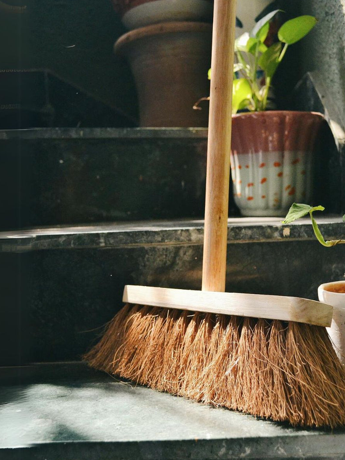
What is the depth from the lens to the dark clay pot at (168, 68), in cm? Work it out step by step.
Opposite edges: (164, 22), (164, 127)
Actual span across the line of sight ≈ 28.7 cm
Span in the image = 127 - 22 = 105 px
Focal length ≈ 480 px
Distance from the camera = focal length * actual span / span in the image = 480 * 28.7 / 105 = 131.2 cm
